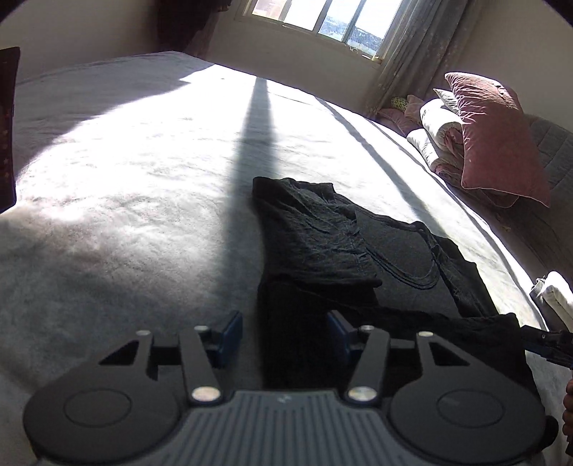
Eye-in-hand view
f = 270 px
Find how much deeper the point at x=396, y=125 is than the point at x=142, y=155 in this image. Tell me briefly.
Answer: 146.4 centimetres.
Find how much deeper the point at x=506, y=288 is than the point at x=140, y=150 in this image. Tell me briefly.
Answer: 12.6 centimetres.
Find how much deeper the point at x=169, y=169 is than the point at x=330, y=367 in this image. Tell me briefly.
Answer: 11.3 centimetres.
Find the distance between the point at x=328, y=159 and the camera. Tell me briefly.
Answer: The depth is 49.3 centimetres.
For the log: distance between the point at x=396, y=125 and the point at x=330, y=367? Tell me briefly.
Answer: Close to 205.9 centimetres.
